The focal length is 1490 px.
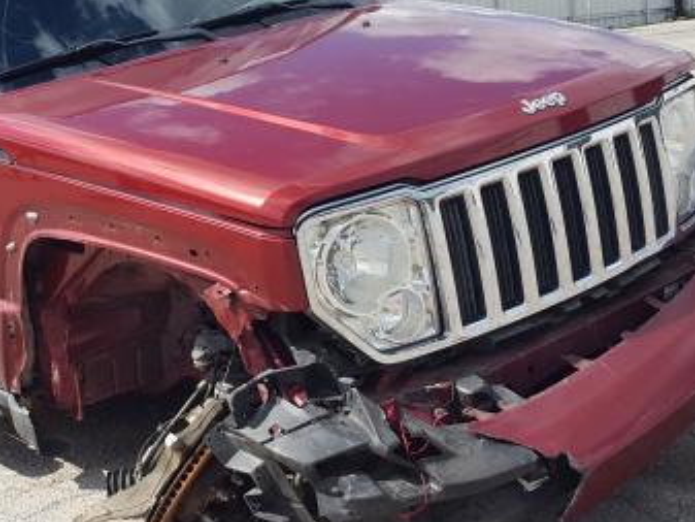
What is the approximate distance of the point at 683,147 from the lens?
15.0 ft

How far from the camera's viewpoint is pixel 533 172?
12.8 ft

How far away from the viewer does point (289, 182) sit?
3.53 m

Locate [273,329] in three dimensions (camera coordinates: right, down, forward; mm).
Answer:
(-187, 171, 3758)

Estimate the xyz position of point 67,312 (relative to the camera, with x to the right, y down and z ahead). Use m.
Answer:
(-0.85, 0.16, 4.48)

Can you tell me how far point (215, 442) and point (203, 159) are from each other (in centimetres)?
70

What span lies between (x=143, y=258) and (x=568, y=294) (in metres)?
1.13

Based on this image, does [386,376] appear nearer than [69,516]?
Yes

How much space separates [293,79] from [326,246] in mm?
837

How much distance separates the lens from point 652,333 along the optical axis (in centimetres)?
397

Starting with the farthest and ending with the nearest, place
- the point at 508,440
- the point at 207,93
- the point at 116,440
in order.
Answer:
the point at 116,440, the point at 207,93, the point at 508,440

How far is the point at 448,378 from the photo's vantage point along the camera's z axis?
375 cm

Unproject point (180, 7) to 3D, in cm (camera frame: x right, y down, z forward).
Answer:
(-57, -87, 504)

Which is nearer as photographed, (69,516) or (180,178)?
(180,178)

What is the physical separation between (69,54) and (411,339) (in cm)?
168

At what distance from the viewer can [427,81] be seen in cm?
413

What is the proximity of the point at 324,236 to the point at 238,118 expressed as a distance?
0.55 metres

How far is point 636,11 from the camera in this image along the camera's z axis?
4330 centimetres

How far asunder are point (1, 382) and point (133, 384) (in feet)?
1.38

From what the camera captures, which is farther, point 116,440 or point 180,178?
point 116,440

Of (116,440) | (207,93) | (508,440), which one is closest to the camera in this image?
(508,440)

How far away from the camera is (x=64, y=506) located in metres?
4.78

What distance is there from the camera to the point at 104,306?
454 cm
